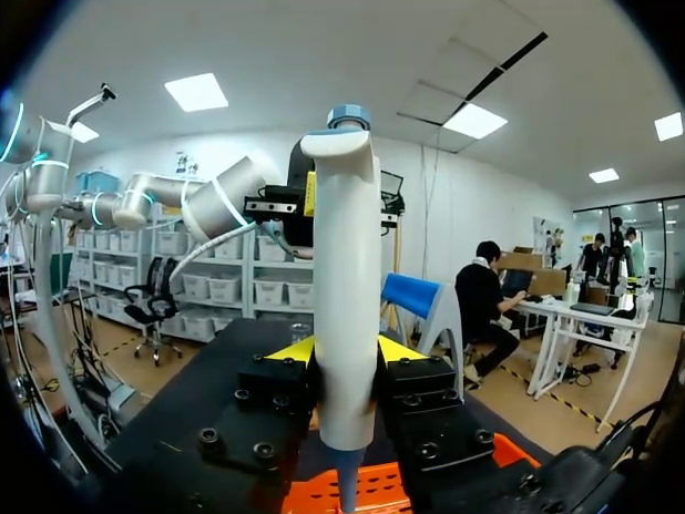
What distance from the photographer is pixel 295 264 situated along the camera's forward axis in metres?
2.15

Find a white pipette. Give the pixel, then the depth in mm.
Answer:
(347, 304), 77 mm

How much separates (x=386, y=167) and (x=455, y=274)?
168.9 cm

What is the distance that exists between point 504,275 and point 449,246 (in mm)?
981

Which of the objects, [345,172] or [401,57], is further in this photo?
[401,57]

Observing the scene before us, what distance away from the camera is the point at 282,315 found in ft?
7.76

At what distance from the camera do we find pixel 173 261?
1752 mm

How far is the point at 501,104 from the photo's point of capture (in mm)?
1575

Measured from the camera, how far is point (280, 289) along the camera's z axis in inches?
83.65

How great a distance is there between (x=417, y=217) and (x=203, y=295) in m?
2.62

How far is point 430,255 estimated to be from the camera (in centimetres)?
286.8

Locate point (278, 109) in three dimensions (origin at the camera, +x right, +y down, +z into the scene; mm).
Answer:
(-728, -1656, 2184)

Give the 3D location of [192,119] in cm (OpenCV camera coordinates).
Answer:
(-190.0, -171.0, 210.3)

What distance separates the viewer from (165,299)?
1.61m

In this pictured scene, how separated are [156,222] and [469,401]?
2890 mm

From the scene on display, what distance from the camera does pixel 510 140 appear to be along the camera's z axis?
2.19 m

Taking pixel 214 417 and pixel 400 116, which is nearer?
pixel 214 417

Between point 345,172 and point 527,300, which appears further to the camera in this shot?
point 527,300
